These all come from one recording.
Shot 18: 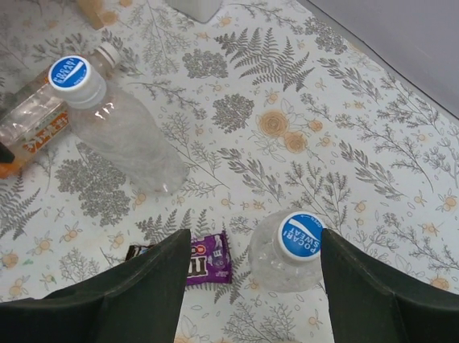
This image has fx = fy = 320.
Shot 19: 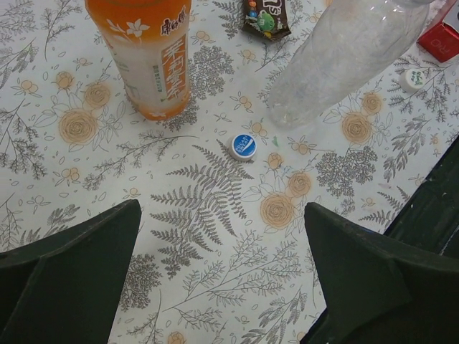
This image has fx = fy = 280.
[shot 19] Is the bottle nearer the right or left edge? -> right
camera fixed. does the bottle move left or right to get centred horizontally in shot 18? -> right
